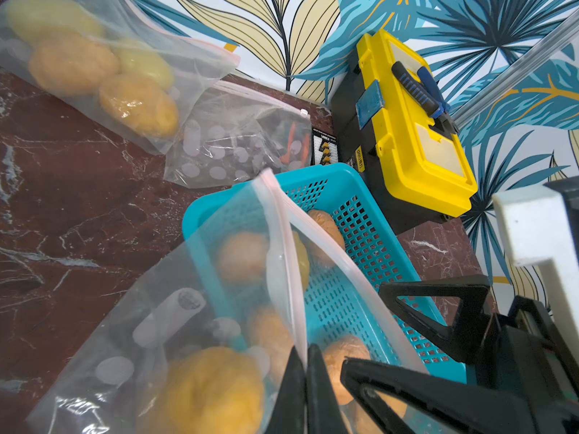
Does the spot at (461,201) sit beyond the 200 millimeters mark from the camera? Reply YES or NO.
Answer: YES.
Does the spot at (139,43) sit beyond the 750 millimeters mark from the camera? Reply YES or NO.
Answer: NO.
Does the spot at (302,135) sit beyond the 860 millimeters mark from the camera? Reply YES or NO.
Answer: NO.
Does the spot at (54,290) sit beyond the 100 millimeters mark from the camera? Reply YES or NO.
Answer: YES.
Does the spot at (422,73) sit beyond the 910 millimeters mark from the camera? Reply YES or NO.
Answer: NO.
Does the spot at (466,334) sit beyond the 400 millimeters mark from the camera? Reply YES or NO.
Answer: NO.
